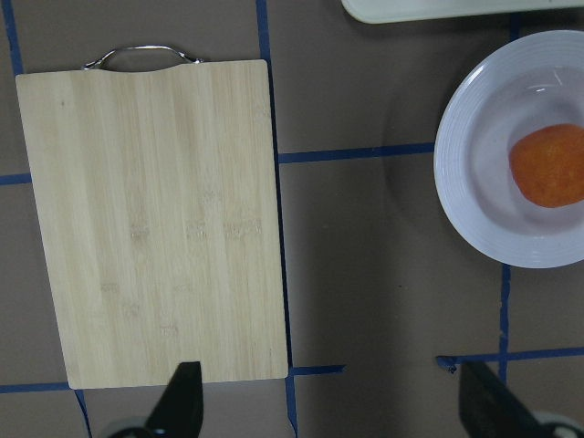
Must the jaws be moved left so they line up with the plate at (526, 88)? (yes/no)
no

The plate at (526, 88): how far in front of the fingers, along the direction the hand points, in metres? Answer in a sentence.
Depth-wise, along the approach, the plate at (526, 88) lies in front of the fingers by 0.265 metres.

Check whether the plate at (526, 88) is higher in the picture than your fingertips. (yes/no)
Yes.

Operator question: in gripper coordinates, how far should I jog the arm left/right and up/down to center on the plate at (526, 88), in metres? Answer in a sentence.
The sideways and vertical offset from the gripper's axis to the plate at (526, 88) is 0.207 metres to the right and 0.155 metres up.

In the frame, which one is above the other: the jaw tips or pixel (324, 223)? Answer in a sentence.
Pixel (324, 223) appears above the jaw tips in the frame.

